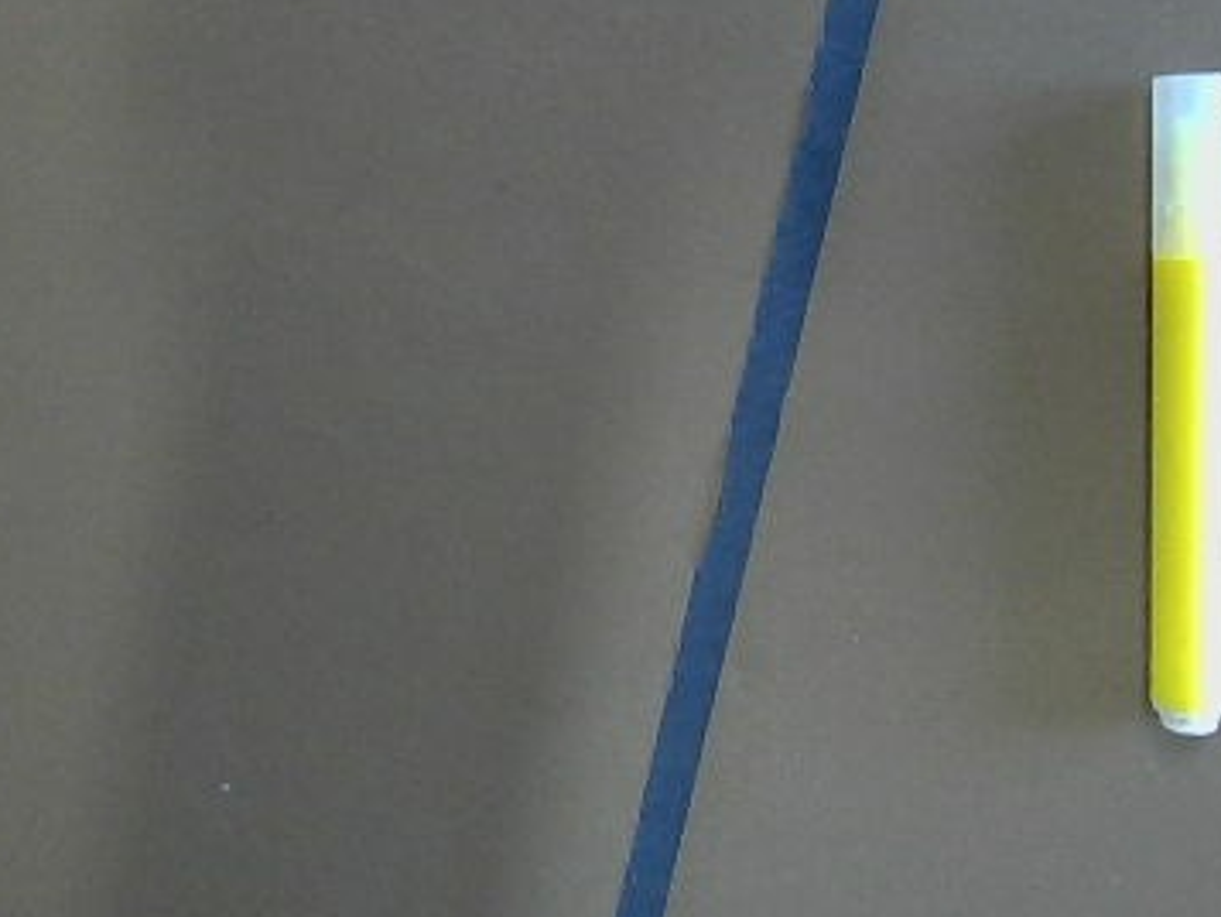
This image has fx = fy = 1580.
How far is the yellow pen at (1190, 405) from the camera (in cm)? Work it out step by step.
Real size: about 13.3 cm
Opposite edges: (1190, 76), (1190, 733)
Apparent size = 733 - 76 = 657 px
Depth = focal length * real size / apparent size = 1580 * 13.3 / 657 = 32.0 cm
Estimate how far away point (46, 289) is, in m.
0.329
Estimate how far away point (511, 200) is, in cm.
32.4
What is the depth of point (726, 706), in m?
0.336
